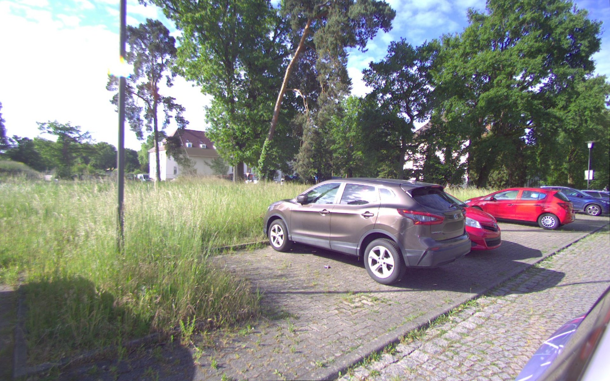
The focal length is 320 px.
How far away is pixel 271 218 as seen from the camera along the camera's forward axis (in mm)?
7089

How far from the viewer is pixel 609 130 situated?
2256 inches

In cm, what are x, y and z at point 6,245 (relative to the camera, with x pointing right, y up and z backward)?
(-453, -87, -486)

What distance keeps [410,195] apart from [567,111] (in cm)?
4090

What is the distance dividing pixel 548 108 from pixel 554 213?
32352mm

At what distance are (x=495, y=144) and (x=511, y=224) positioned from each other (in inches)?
1197

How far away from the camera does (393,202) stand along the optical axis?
193 inches

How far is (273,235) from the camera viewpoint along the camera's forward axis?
275 inches

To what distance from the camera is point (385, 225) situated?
482 centimetres

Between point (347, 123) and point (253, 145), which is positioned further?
point (347, 123)

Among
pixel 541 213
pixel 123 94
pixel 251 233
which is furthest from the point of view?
pixel 541 213

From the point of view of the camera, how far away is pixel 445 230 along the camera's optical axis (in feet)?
15.4

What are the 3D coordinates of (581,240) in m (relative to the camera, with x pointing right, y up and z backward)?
(8.22, -1.53, -9.25)

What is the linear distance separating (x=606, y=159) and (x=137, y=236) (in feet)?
265

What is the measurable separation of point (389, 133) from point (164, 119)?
1194 inches

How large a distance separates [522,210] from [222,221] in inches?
451

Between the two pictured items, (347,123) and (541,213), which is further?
(347,123)

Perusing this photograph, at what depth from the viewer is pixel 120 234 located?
3743 millimetres

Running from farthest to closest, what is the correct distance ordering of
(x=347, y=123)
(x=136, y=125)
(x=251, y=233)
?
(x=347, y=123) → (x=136, y=125) → (x=251, y=233)

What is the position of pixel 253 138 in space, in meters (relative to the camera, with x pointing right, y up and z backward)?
(-5.11, 5.00, -33.79)

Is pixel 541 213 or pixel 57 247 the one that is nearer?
pixel 57 247

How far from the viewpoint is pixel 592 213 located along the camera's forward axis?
60.6 ft

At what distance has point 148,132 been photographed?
43.8m
